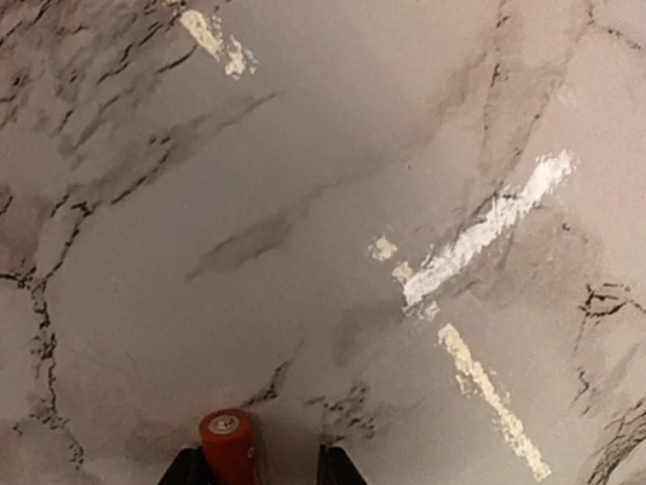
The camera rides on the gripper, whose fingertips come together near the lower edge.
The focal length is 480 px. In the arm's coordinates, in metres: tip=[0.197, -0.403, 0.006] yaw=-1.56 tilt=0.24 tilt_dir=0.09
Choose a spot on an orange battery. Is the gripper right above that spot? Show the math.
Orange battery: pixel (227, 431)
Going straight down, the gripper lands at: (261, 470)
Error right in the picture ≈ -0.007 m
Error up in the picture ≈ 0.012 m
Picture right, in the arm's axes = (cos(yaw), sin(yaw)) = (cos(-1.56), sin(-1.56)) = (0.011, -1.000)
Picture up, in the arm's axes = (-sin(yaw), cos(yaw)) = (1.000, 0.011)
Move = error right * picture right + error up * picture up = -0.007 * (0.011, -1.000) + 0.012 * (1.000, 0.011) = (0.012, 0.007) m
Goal = tip + move = (0.197, -0.403) + (0.012, 0.007) = (0.209, -0.396) m
Length of the move = sqrt(0.012^2 + 0.007^2) = 0.014 m
Lined up (within 0.02 m)? 0.014 < 0.02, so yes
